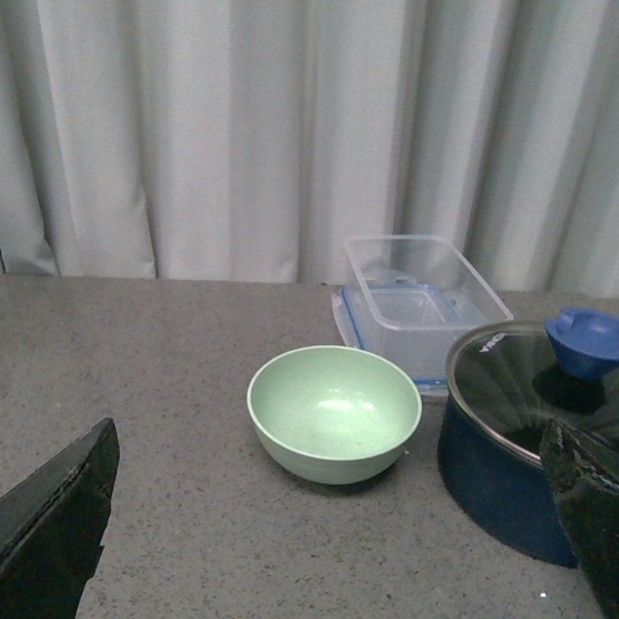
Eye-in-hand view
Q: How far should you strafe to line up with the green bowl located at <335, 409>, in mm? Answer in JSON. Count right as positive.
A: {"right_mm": 42}
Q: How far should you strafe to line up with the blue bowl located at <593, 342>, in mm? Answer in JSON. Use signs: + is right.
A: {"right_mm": 197}
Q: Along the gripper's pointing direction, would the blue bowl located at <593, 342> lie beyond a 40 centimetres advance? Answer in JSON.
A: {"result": false}
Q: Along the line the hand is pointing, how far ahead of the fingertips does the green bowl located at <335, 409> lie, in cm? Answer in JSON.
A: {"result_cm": 27.6}
